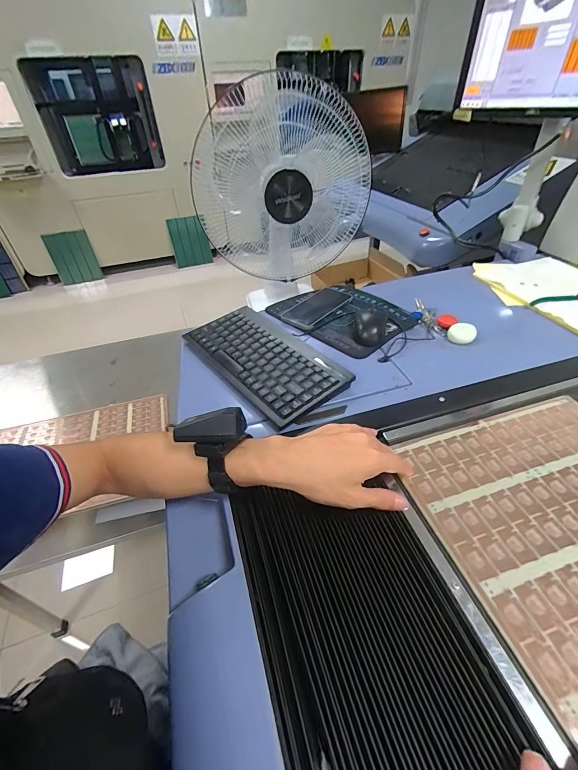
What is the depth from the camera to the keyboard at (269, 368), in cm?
56.7
